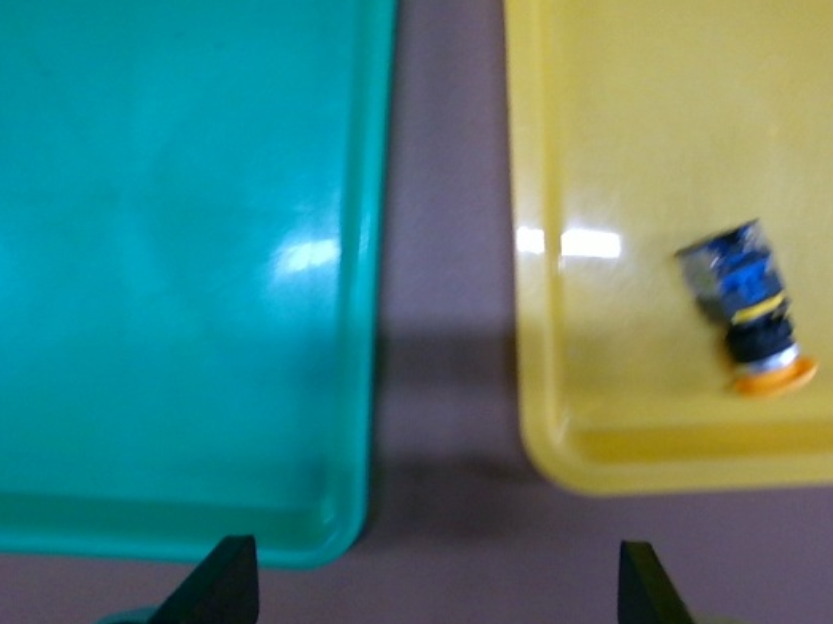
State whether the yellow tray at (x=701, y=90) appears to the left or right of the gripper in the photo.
Right.
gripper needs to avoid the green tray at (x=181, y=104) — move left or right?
Right.
